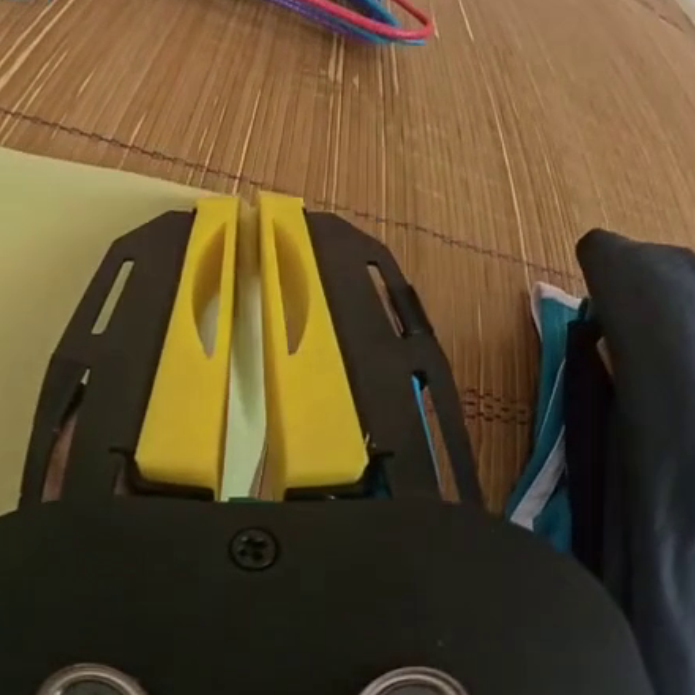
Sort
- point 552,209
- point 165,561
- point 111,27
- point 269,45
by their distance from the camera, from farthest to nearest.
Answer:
point 552,209
point 269,45
point 111,27
point 165,561

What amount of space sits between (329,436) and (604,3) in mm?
956

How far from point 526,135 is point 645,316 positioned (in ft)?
0.79

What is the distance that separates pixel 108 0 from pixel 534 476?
42.2 centimetres

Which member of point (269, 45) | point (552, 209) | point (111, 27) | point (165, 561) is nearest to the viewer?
point (165, 561)

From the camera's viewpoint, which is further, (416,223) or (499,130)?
(499,130)

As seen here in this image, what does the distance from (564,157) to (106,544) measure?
42.1 centimetres

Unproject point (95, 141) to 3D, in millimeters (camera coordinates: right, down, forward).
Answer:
(-137, -107, 195)

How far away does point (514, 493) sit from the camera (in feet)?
0.78

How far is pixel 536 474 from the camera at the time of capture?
236 millimetres

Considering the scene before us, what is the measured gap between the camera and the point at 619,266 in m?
0.18

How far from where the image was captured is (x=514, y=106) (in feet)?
1.14

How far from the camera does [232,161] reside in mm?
225

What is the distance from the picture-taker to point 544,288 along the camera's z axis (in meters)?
0.27

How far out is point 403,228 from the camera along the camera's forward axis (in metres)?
0.26

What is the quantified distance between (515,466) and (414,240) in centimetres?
14.1

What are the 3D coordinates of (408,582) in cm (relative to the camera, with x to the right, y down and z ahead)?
(0.9, 3.0, 5.5)

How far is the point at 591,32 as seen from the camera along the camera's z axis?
0.51m

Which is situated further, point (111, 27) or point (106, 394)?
point (111, 27)

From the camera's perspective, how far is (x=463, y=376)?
0.806ft

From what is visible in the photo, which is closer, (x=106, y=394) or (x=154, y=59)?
(x=106, y=394)

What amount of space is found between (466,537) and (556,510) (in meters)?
0.19

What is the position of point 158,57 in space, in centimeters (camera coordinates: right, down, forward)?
(-12.0, -18.5, 22.5)
